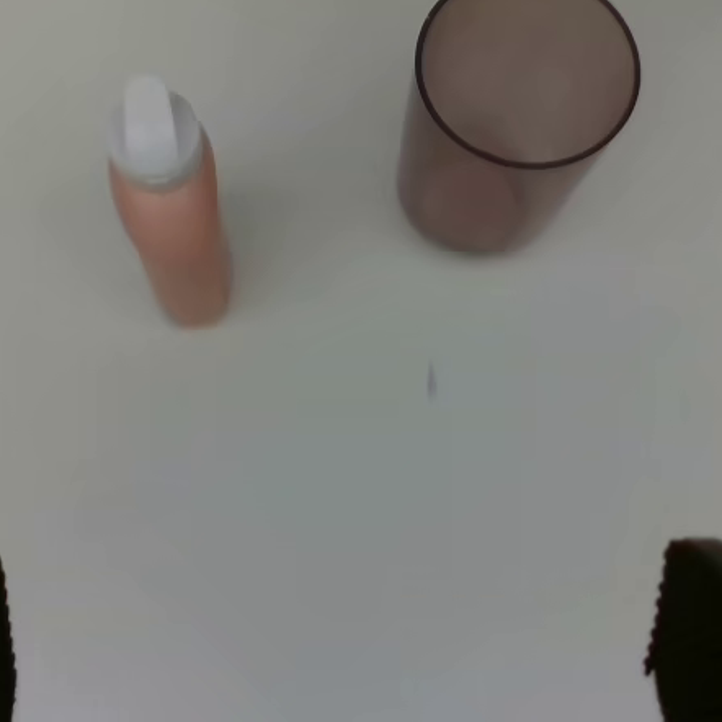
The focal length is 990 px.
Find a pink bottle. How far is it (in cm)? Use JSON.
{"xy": [162, 165], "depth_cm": 28.9}
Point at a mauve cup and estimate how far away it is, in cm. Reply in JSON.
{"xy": [526, 85], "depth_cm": 35.9}
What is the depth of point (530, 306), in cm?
39.0
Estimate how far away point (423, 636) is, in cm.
35.7
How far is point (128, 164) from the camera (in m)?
0.290
